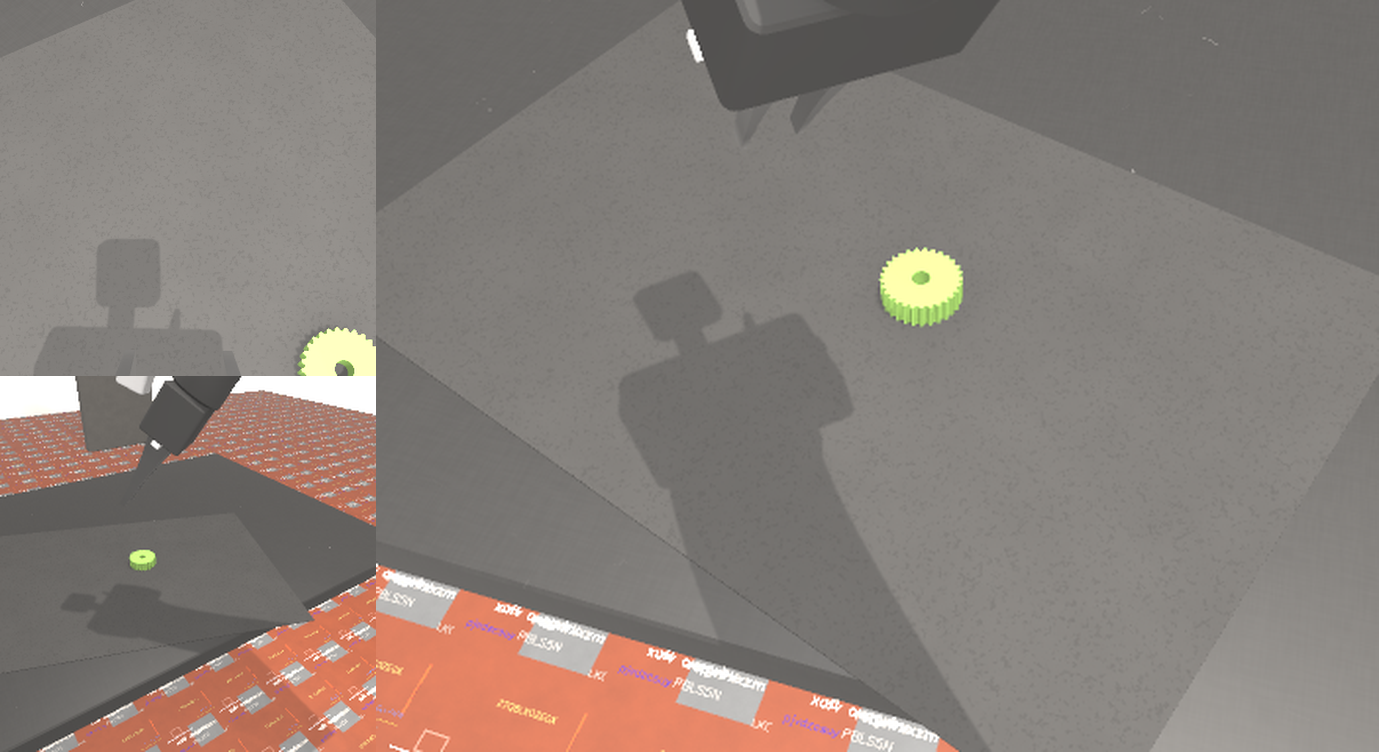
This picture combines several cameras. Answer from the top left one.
<question>Lining up with the gear — what's the left/right and up/down move for the gripper?</question>
<answer>Right by 9.8 centimetres, then down by 6.4 centimetres</answer>
<question>If the gripper moves 30 centimetres in the direction it points, is it still short of the gear, or not?</question>
<answer>No</answer>
